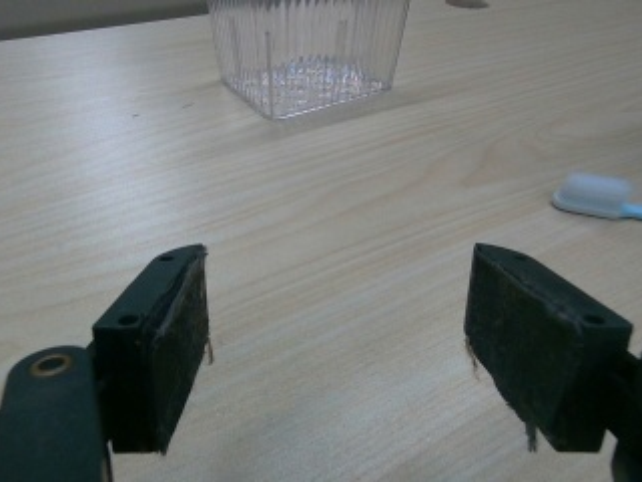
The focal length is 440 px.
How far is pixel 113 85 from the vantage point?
11.59 inches

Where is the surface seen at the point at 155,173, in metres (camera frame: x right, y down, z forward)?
(-0.083, -0.034, 0.216)

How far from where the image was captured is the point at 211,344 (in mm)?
143

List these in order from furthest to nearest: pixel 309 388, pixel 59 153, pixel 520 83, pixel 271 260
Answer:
pixel 520 83, pixel 59 153, pixel 271 260, pixel 309 388

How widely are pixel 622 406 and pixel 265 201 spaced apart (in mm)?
159

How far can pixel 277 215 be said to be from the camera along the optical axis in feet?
0.640

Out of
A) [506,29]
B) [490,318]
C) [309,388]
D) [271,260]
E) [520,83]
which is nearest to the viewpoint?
[490,318]

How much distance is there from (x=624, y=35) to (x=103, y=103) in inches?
18.23

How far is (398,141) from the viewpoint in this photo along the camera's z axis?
25.1 centimetres

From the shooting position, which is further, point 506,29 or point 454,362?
point 506,29

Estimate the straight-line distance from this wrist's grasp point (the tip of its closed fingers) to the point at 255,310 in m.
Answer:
0.053

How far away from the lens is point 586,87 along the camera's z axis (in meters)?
0.322

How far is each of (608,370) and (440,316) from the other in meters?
0.088

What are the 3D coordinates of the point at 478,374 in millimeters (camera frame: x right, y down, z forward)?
(50, 42, 140)

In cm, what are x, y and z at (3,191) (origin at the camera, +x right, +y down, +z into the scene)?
(-15.0, -2.3, 19.8)

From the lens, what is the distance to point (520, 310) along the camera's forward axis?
0.266 feet

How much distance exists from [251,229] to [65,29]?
1.447 meters

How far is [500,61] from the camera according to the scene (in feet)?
1.169

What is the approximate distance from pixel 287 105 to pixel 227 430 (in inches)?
7.62

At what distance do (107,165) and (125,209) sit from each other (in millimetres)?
42

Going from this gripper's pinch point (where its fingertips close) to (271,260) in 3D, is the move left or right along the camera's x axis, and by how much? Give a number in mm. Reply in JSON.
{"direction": "left", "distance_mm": 25}

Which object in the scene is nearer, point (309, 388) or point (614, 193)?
point (309, 388)

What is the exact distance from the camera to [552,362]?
0.241 feet

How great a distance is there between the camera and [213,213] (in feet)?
0.637

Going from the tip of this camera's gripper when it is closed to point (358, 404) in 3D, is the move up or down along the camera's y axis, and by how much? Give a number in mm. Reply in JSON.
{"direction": "down", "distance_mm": 41}

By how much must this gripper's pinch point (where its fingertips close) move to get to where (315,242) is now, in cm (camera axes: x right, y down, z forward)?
(-0.7, -0.7, 6.9)

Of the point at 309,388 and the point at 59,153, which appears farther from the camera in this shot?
the point at 59,153
